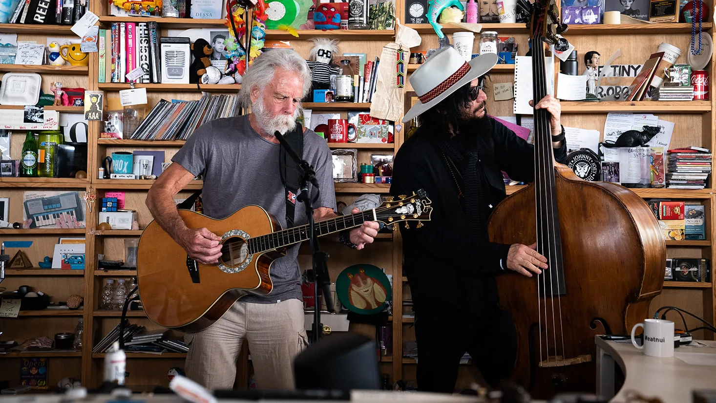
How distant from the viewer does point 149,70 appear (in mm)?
3396

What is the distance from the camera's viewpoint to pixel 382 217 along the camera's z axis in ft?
6.78

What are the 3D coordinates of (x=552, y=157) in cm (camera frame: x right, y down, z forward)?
(68, -16, 198)

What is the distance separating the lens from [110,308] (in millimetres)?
3443

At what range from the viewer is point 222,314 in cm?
228

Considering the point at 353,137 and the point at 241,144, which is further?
the point at 353,137

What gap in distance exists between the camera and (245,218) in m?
2.28

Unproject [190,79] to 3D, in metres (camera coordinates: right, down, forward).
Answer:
(-1.02, -0.74, 3.44)

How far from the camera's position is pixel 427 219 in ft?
6.71

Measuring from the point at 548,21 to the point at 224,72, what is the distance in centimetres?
199

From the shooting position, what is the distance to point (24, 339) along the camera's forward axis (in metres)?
3.54

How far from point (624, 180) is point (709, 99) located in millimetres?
633

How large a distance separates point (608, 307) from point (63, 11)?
11.1 ft

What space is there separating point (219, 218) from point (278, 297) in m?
0.42

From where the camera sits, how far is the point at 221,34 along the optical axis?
11.4ft

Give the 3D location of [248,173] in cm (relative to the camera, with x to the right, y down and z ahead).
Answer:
(-46, -12, 239)

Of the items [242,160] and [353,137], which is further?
[353,137]

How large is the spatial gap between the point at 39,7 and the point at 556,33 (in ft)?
9.85

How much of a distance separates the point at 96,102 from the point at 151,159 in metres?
0.45

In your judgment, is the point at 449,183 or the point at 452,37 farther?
the point at 452,37

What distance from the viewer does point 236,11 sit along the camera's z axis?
3.33 meters
